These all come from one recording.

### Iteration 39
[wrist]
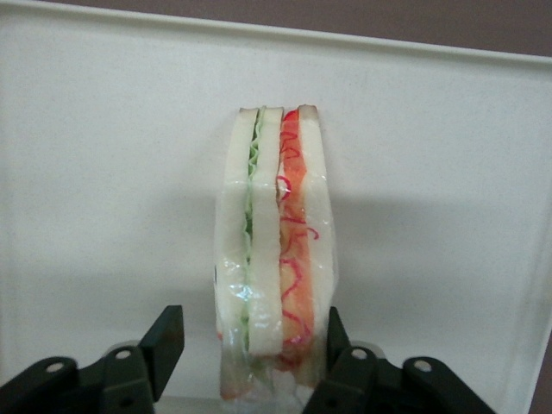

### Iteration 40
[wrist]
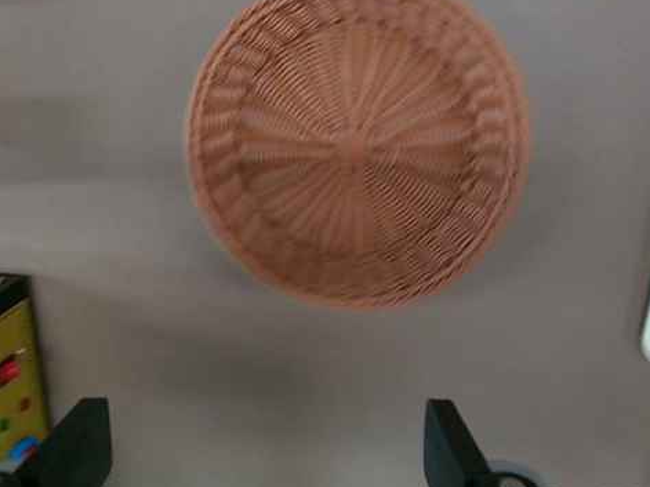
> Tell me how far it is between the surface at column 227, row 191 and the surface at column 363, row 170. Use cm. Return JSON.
{"result_cm": 13.1}
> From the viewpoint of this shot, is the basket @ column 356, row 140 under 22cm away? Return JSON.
{"result": false}
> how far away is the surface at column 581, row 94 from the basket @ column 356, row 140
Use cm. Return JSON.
{"result_cm": 20.2}
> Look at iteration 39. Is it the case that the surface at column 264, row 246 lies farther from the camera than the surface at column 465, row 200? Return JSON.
{"result": false}
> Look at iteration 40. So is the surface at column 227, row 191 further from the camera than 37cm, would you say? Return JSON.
{"result": true}
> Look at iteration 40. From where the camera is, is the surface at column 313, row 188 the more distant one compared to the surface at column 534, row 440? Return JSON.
{"result": false}
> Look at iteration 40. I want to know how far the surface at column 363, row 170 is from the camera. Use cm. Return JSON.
{"result_cm": 50.7}
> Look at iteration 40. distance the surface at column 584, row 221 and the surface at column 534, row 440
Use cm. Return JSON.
{"result_cm": 25.3}
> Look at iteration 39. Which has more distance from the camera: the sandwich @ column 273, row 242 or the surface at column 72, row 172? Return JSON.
{"result": "surface at column 72, row 172"}
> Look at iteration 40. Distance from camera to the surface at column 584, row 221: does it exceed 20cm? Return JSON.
{"result": true}
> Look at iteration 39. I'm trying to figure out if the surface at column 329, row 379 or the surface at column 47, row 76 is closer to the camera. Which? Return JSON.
{"result": "surface at column 329, row 379"}
